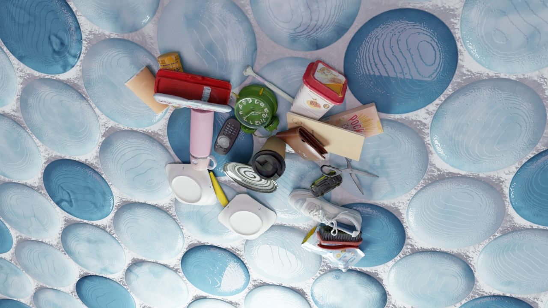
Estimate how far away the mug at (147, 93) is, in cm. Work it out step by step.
Edges: (135, 75), (165, 110)
Real span parallel to the image plane ≈ 13.0 cm
Span in pixels = √((165 - 135)² + (110 - 75)²) = 46 px
Focal length ≈ 390 px
Distance = focal length × real span / span in pixels = 390 × 13.0 / 46 = 110.2 cm
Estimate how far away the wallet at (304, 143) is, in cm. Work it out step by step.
Edges: (287, 130), (323, 160)
Real span parallel to the image plane ≈ 13.0 cm
Span in pixels = √((323 - 287)² + (160 - 130)²) = 47 px
Distance = focal length × real span / span in pixels = 390 × 13.0 / 47 = 107.9 cm
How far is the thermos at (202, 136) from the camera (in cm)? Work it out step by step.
Edges: (201, 110), (203, 170)
Real span parallel to the image plane ≈ 17.8 cm
Span in pixels = √((203 - 201)² + (170 - 110)²) = 60 px
Distance = focal length × real span / span in pixels = 390 × 17.8 / 60 = 115.7 cm
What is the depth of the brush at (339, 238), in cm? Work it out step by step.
Edges: (316, 232), (362, 240)
Real span parallel to the image plane ≈ 14.7 cm
Span in pixels = √((362 - 316)² + (240 - 232)²) = 47 px
Distance = focal length × real span / span in pixels = 390 × 14.7 / 47 = 122.0 cm
